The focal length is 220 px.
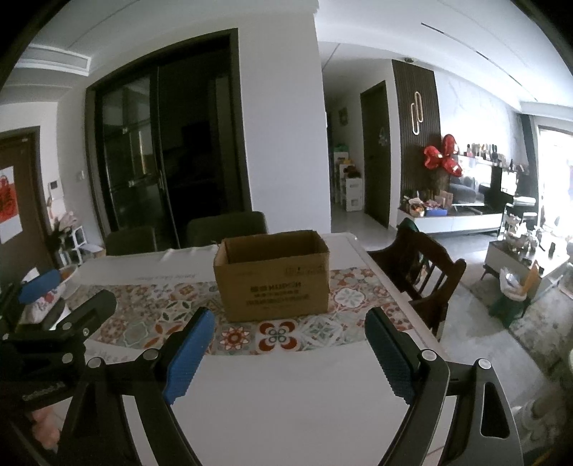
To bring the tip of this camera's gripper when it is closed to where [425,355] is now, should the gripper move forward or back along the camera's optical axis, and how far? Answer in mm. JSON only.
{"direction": "back", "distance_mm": 61}

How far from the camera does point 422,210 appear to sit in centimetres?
211.0

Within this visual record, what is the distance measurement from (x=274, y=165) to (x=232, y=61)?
904 millimetres

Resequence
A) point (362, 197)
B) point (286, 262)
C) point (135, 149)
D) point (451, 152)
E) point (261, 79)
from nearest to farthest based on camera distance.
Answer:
point (286, 262)
point (261, 79)
point (135, 149)
point (451, 152)
point (362, 197)

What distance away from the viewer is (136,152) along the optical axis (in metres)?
1.455

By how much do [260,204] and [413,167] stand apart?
1.983 m

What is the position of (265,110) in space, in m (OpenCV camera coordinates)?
(-0.177, -0.967, 1.346)

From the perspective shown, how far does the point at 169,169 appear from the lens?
5.172ft

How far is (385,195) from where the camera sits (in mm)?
2864

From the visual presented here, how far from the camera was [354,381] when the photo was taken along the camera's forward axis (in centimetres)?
31.3

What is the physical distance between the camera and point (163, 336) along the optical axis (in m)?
0.425

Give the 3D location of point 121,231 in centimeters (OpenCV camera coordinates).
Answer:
(-87.9, -7.9, 90.9)

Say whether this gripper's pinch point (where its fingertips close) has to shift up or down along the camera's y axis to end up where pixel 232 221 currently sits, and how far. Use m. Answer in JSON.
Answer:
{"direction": "up", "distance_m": 0.146}

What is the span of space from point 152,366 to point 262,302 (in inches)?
15.55

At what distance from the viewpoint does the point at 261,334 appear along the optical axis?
0.438m

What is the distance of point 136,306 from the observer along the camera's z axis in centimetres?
52.8

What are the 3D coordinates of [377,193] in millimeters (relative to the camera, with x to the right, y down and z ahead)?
(1337, -815, 3126)

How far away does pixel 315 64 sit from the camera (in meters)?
1.216

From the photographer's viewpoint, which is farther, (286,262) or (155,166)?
(155,166)

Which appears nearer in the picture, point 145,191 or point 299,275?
point 299,275

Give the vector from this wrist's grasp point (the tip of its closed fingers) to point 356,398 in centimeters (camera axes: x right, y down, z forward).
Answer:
(10.5, 20.5, 15.1)

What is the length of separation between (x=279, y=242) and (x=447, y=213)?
8.506 ft

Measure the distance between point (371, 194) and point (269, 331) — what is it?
336.6 centimetres

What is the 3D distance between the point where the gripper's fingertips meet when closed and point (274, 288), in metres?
0.316

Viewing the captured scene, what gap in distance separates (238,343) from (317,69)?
173.9 centimetres

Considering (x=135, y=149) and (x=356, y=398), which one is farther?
(x=135, y=149)

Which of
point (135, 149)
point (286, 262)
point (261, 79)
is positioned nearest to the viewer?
point (286, 262)
